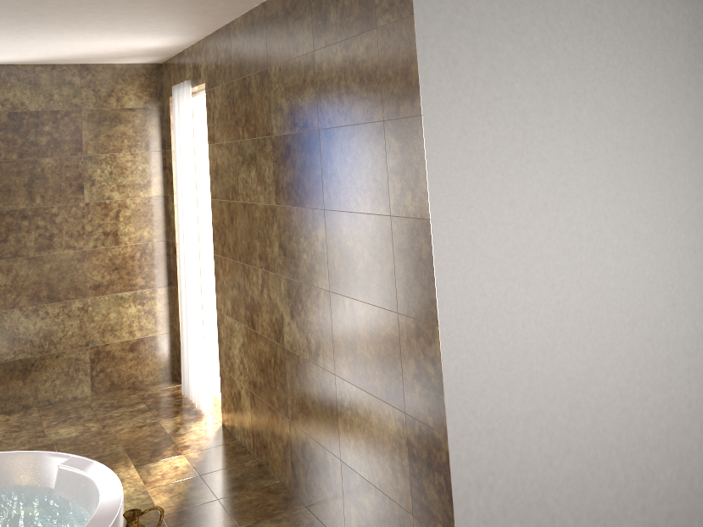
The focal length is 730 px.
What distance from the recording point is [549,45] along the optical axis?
2.73m

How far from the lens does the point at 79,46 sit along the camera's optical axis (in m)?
4.68

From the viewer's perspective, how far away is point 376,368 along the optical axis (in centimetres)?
306

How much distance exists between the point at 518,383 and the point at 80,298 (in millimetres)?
3952

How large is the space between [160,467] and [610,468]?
2539 mm

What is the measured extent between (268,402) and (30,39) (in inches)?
101

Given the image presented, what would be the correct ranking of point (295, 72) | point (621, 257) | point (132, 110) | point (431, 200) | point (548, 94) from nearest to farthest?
point (431, 200) < point (548, 94) < point (621, 257) < point (295, 72) < point (132, 110)

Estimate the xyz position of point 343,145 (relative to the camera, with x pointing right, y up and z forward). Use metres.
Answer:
(-0.03, 0.49, 3.06)

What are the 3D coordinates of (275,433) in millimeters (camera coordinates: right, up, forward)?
(-402, -861, 4195)

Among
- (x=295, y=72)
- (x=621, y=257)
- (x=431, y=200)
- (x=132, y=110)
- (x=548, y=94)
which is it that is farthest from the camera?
(x=132, y=110)

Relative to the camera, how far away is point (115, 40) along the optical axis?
455 cm

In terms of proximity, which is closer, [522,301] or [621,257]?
[522,301]

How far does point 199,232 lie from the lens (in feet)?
19.1

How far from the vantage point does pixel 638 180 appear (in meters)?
2.99

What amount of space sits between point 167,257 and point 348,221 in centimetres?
323

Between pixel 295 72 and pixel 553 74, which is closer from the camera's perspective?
pixel 553 74

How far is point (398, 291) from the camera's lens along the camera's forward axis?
2821 mm

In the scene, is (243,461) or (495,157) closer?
(495,157)

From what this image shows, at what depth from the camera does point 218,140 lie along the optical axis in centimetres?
461

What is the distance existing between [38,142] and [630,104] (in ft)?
14.1

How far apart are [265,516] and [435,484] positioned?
134cm

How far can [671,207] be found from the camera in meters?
3.09

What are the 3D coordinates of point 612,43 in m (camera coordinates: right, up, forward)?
(1.07, 0.88, 2.88)
